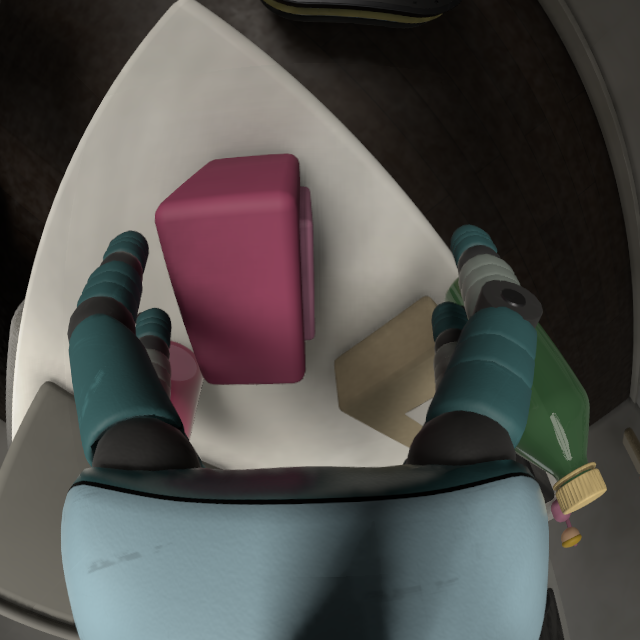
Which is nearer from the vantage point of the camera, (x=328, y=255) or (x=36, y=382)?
(x=328, y=255)

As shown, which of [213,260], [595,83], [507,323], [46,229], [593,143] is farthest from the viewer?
[593,143]

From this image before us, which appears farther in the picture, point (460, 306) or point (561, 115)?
point (561, 115)

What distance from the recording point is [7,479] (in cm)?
16.6

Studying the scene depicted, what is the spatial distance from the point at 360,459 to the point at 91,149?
0.395 meters

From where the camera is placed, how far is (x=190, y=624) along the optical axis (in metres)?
0.020

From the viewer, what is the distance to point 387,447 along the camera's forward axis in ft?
1.156

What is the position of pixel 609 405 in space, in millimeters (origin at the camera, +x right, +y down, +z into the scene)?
(2437, 720, 1924)

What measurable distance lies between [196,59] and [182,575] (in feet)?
0.617

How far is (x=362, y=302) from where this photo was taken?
22.0 cm

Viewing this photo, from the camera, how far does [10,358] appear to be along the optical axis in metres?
0.606

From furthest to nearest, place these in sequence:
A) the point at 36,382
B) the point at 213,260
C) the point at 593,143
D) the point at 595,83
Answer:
the point at 593,143 → the point at 595,83 → the point at 36,382 → the point at 213,260

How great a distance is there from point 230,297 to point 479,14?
40.75 inches

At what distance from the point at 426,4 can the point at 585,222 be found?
1.021 m

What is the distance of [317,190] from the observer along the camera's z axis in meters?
0.170

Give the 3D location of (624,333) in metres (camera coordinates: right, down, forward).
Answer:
(1.837, 0.081, 1.367)

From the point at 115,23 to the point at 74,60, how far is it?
16.6cm

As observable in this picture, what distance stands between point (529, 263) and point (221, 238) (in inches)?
50.47

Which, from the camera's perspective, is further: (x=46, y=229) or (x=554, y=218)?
(x=554, y=218)

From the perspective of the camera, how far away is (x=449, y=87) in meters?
0.688

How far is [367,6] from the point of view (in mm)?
403

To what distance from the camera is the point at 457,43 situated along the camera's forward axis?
0.602 meters

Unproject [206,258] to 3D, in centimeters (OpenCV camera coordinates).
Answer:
(-3.8, -2.1, 10.5)
